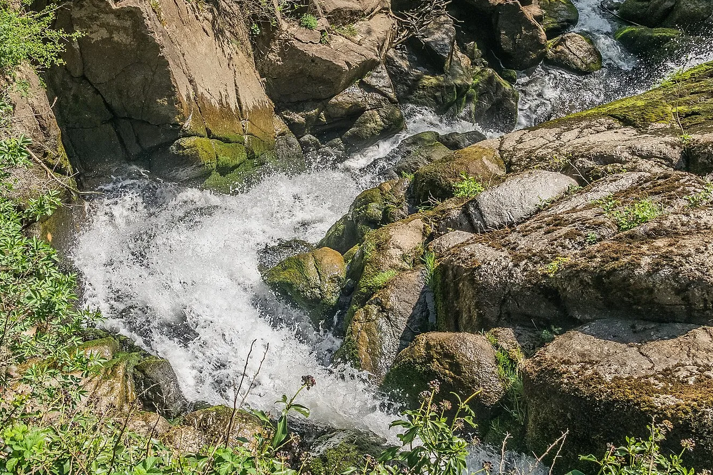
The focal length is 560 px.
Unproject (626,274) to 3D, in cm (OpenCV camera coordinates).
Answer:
(233, 30, 514)

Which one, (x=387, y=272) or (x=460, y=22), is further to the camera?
(x=460, y=22)

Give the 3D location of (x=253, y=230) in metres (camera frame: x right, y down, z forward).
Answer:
(-1.71, -0.12, 9.07)

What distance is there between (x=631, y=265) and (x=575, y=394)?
1.32m

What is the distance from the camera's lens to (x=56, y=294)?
3753 mm

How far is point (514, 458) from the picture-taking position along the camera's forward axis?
5212mm

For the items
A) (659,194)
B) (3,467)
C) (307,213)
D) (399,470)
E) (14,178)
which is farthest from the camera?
(307,213)

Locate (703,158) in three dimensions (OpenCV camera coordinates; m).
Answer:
(4.05, -0.95, 6.91)

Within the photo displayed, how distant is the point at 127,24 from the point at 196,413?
5.26 m

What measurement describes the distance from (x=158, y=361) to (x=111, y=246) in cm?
220

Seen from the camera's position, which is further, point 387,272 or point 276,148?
point 276,148

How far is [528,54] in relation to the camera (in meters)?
13.4

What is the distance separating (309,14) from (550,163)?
5.59m

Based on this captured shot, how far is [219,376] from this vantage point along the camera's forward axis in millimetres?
6996

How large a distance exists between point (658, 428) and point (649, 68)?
12186 mm

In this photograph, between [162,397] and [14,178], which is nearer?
[14,178]

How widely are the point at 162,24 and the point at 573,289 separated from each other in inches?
259

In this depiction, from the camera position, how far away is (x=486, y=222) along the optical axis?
23.7 ft

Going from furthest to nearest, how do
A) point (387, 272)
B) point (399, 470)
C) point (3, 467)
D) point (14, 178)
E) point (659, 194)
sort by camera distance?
1. point (387, 272)
2. point (659, 194)
3. point (14, 178)
4. point (399, 470)
5. point (3, 467)

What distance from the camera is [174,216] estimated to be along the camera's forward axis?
8.51 meters

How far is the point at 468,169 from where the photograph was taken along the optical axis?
8.58 meters

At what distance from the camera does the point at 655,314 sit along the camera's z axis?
198 inches

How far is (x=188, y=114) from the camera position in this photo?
8.33m
